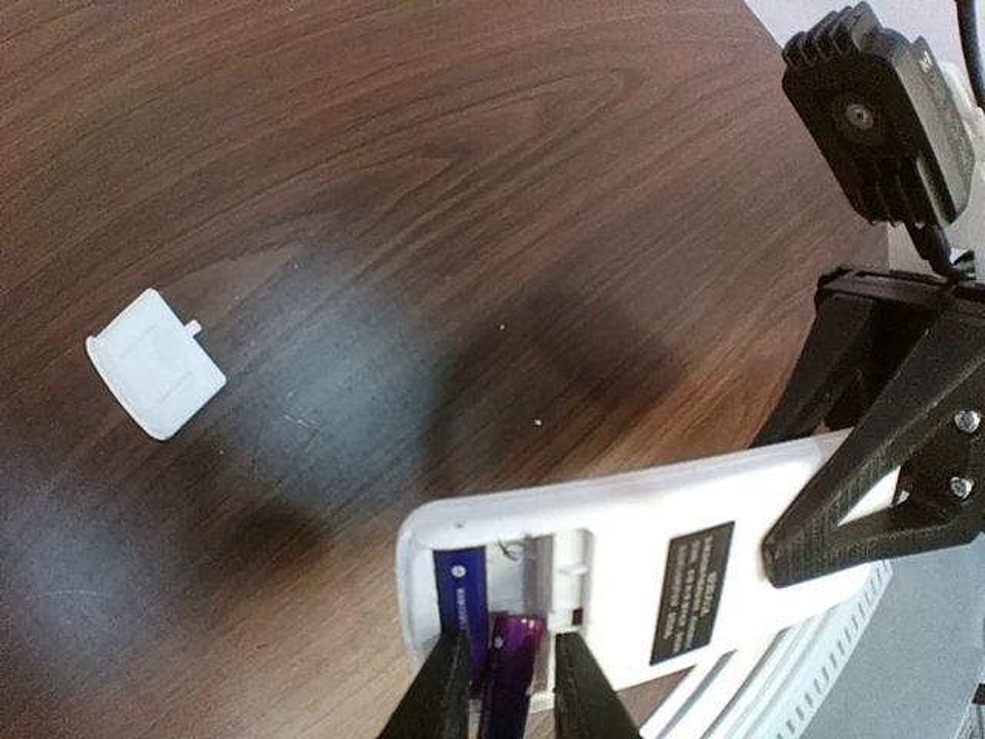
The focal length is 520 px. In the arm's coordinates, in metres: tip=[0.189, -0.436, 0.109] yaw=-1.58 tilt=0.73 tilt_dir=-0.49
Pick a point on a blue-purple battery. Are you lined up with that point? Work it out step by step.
Blue-purple battery: pixel (517, 635)
Spot straight below the gripper: (511, 652)
Offset right in the picture ≈ 0.000 m
Offset up in the picture ≈ 0.004 m
Picture right, in the arm's axes = (cos(yaw), sin(yaw)) = (cos(-1.58), sin(-1.58)) = (-0.009, -1.000)
Picture up, in the arm's axes = (-sin(yaw), cos(yaw)) = (1.000, -0.009)
Move = offset right * picture right + offset up * picture up = 0.000 * (-0.009, -1.000) + 0.004 * (1.000, -0.009) = (0.004, 0.000) m
Target = tip + move = (0.189, -0.436) + (0.004, 0.000) = (0.193, -0.436) m
Distance to move = sqrt(0.004^2 + 0.000^2) = 0.004 m
Lined up (within 0.02 m)? 0.004 < 0.02, so yes
